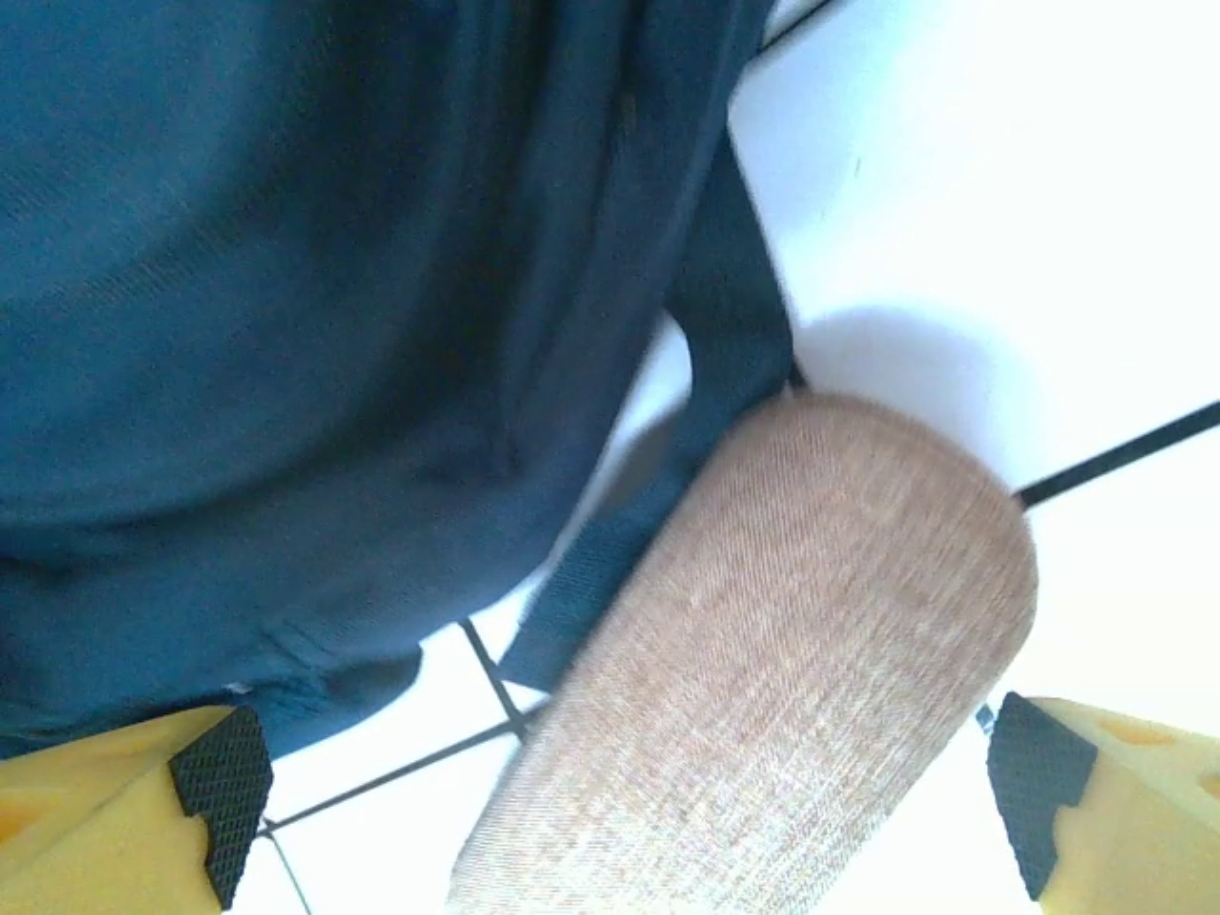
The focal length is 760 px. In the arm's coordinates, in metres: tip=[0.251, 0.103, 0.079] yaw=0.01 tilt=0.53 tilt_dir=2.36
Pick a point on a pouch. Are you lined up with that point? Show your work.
Pouch: pixel (801, 668)
Spot straight below the gripper: (712, 644)
Offset right in the picture ≈ 0.015 m
Offset up in the picture ≈ -0.002 m
Picture right, in the arm's axes = (cos(yaw), sin(yaw)) = (cos(0.01), sin(0.01)) = (1.000, 0.010)
Picture up, in the arm's axes = (-sin(yaw), cos(yaw)) = (-0.010, 1.000)
Move = offset right · picture right + offset up · picture up = 0.015 · (1.000, 0.010) + (-0.002) · (-0.010, 1.000) = (0.015, -0.002) m
New position = tip + move = (0.251, 0.103) + (0.015, -0.002) = (0.266, 0.101) m
Length of the move = √(0.015² + (-0.002)²) = 0.015 m
Lined up (within 0.02 m)? 0.015 < 0.02, so yes
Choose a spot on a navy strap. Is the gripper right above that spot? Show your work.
Navy strap: pixel (734, 326)
Spot straight below the gripper: (712, 644)
Offset right in the picture ≈ -0.002 m
Offset up in the picture ≈ 0.057 m
Picture right, in the arm's axes = (cos(yaw), sin(yaw)) = (cos(0.01), sin(0.01)) = (1.000, 0.010)
Picture up, in the arm's axes = (-sin(yaw), cos(yaw)) = (-0.010, 1.000)
Move = offset right · picture right + offset up · picture up = -0.002 · (1.000, 0.010) + 0.057 · (-0.010, 1.000) = (-0.003, 0.057) m
New position = tip + move = (0.251, 0.103) + (-0.003, 0.057) = (0.248, 0.160) m
Length of the move = √((-0.003)² + 0.057²) = 0.057 m
Lined up (within 0.02 m)? 0.057 ≥ 0.02, so no
